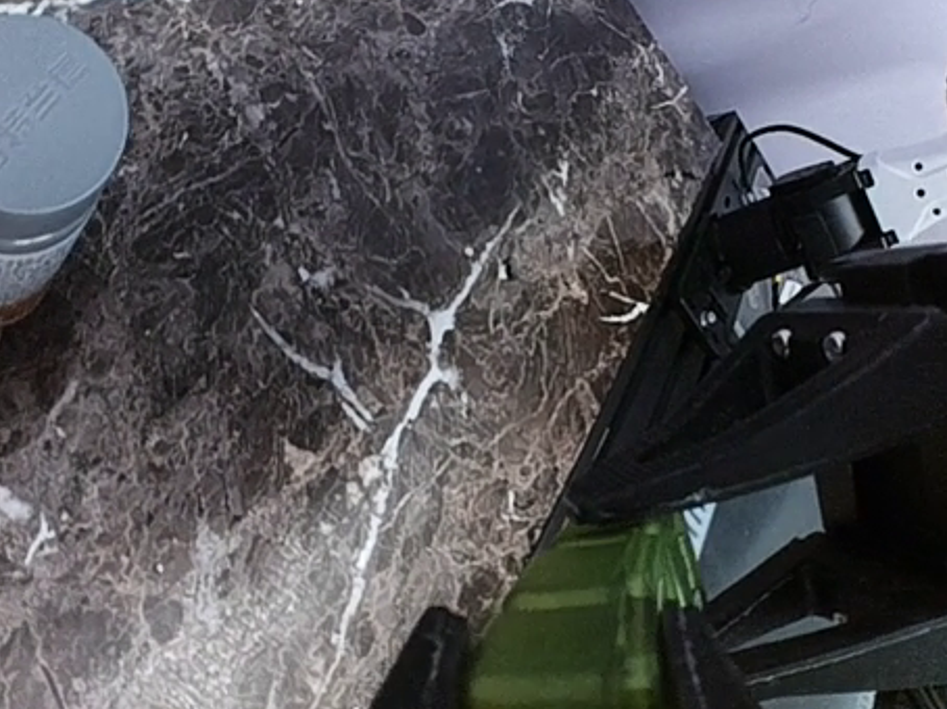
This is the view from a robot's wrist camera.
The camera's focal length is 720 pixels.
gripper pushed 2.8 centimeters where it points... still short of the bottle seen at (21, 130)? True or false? True
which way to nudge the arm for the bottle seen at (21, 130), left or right Looks like left.
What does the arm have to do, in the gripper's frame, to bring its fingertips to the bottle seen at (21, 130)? It's 11.8 centimeters to the left, 6.2 centimeters up and 6.2 centimeters forward in the gripper's frame.
